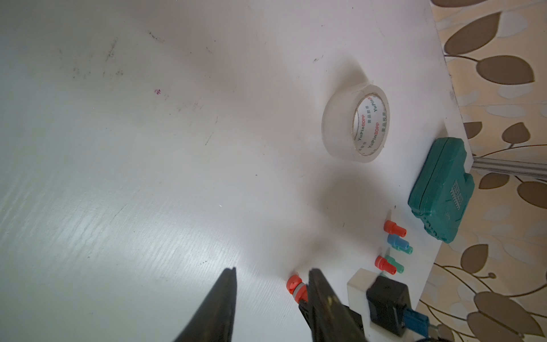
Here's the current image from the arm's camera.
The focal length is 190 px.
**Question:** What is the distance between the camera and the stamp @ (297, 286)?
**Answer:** 29.2 cm

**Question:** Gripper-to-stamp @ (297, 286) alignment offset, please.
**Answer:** Right 3.7 cm / down 19.3 cm

